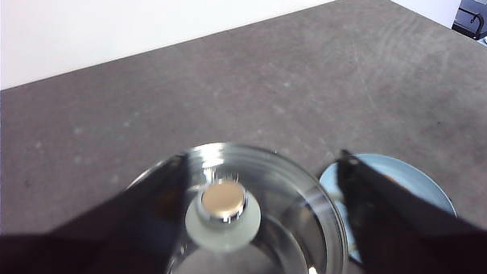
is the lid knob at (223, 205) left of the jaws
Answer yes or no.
yes
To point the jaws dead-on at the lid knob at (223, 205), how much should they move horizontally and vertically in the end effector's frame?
Go 35 mm left and 134 mm down.
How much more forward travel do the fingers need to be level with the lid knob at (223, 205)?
The lid knob at (223, 205) is 147 mm ahead.
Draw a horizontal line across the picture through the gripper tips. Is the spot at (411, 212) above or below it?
In the picture, the spot at (411, 212) is below the gripper tips.
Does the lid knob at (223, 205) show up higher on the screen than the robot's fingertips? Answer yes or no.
No.
